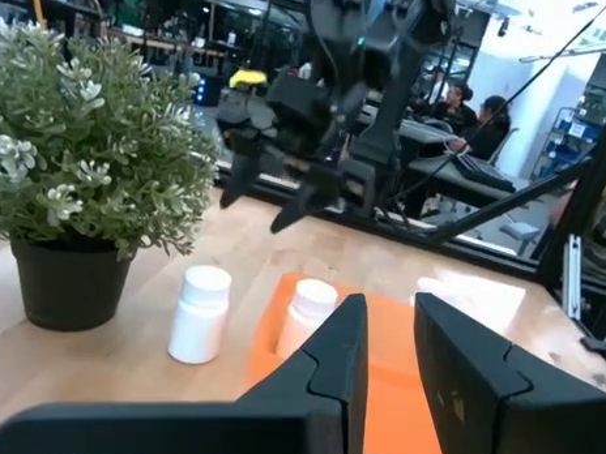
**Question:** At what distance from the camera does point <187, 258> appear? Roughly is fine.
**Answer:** 497 mm

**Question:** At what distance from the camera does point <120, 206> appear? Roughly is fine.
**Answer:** 266 mm

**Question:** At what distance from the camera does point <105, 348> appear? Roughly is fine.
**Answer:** 333 mm

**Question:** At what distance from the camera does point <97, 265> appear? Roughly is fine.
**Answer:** 315 mm

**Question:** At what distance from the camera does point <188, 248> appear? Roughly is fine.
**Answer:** 315 mm

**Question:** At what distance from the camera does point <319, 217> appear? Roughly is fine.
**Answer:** 750 mm

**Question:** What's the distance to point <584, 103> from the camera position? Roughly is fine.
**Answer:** 3593 mm

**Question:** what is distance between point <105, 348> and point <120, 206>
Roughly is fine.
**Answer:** 130 mm

